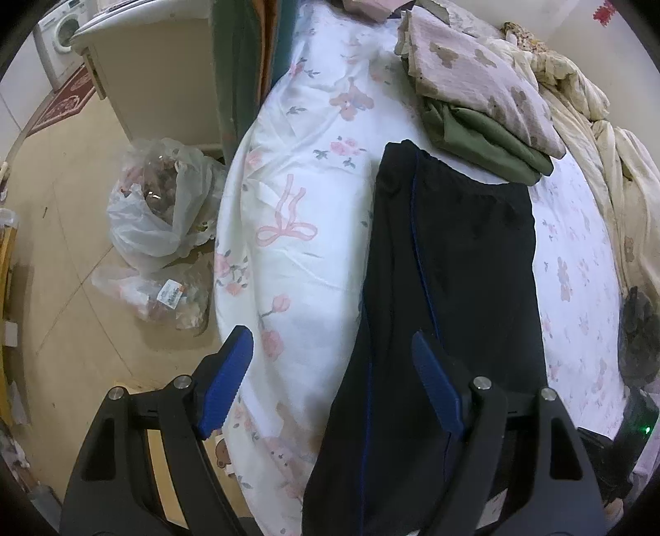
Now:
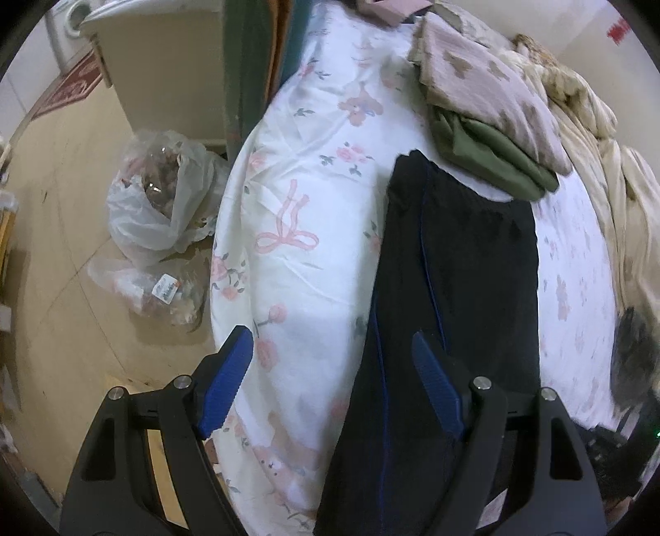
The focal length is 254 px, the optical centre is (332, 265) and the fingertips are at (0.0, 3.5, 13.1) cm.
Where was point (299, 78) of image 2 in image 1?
[289, 77]
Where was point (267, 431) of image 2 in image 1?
[276, 422]
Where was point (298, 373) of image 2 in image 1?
[303, 361]
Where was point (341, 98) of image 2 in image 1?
[332, 95]
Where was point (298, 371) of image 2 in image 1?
[304, 359]
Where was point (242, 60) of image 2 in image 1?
[233, 64]
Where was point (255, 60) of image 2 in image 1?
[245, 62]
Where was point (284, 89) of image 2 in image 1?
[276, 89]
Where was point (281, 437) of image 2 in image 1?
[290, 427]
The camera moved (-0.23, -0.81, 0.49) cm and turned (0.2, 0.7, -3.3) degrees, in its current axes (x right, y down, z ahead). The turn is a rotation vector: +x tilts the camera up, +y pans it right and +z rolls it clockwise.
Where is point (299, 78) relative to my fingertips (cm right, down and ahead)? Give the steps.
In image 1: (289, 77)
Lens distortion: too large to triangulate
Depth by eye ≈ 21.8 cm
Right of the camera ≈ -3.6 cm
Down from the camera ≈ -20.2 cm
Offset = (right, down, depth) - fingertips = (-3.6, -20.2, 21.8) - (0.0, 3.5, 13.1) = (-3.6, -23.7, 8.7) cm
Is that point where the fingertips would close? no
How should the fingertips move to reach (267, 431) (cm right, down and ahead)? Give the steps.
In image 1: (276, 422)
Lens distortion: too large to triangulate
Depth by eye ≈ 14.6 cm
Right of the camera ≈ -4.5 cm
Down from the camera ≈ 11.7 cm
Offset = (right, down, depth) - fingertips = (-4.5, 11.7, 14.6) - (0.0, 3.5, 13.1) = (-4.5, 8.2, 1.5) cm
Is that point where the fingertips would close? no
